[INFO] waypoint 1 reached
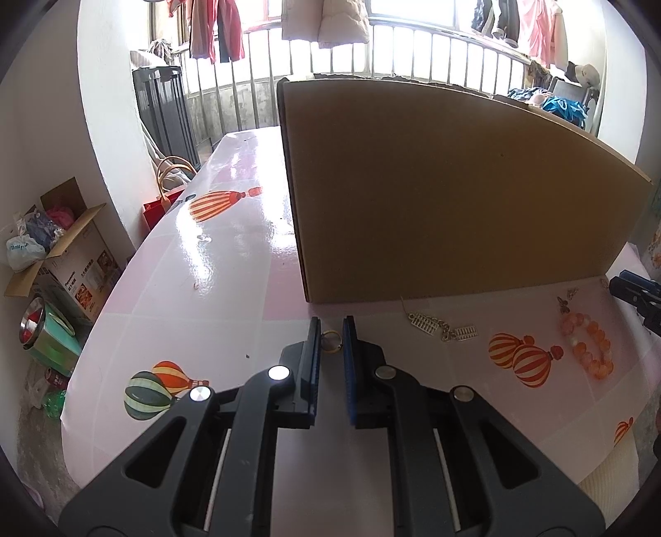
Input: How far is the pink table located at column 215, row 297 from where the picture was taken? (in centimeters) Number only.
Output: 15.0
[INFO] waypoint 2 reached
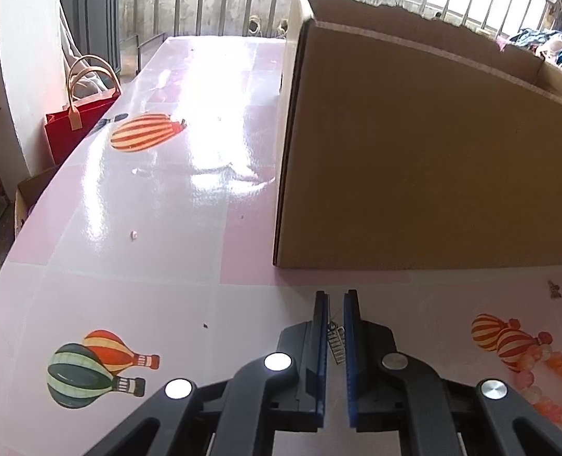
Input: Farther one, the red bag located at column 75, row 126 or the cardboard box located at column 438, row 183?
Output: red bag
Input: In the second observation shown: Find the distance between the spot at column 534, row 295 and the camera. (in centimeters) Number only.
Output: 15.3
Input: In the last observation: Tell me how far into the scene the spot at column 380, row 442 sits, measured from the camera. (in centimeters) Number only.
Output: 10.2
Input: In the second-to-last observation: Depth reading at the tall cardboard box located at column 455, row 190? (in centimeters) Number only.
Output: 9.0
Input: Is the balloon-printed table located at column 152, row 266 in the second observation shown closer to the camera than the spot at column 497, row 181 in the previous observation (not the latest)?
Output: No.
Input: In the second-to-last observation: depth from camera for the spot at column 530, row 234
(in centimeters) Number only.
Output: 10.5
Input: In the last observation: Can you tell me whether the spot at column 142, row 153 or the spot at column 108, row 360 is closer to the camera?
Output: spot at column 108, row 360
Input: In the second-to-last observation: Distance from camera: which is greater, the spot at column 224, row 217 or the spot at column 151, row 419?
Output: spot at column 224, row 217
